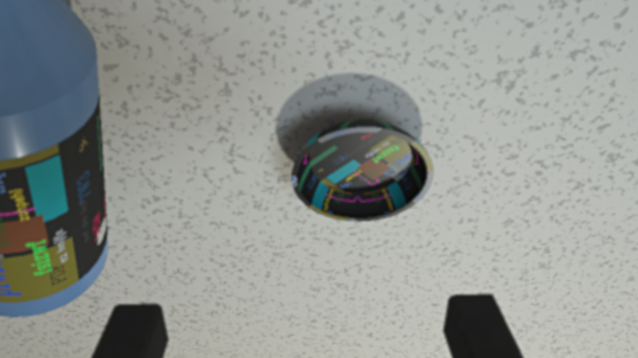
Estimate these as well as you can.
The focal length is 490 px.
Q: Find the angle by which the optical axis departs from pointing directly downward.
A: Roughly 49°.
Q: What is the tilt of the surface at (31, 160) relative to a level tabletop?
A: Roughly 40°.
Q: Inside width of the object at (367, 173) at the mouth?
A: Roughly 6.3 cm.
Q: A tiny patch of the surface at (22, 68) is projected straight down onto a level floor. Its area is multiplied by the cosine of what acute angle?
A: Roughly 56°.
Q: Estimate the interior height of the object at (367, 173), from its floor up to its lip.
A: Roughly 1.2 cm.
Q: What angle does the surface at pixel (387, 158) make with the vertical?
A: Roughly 90°.
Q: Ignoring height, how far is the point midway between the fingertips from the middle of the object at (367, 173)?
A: Roughly 5.5 cm.
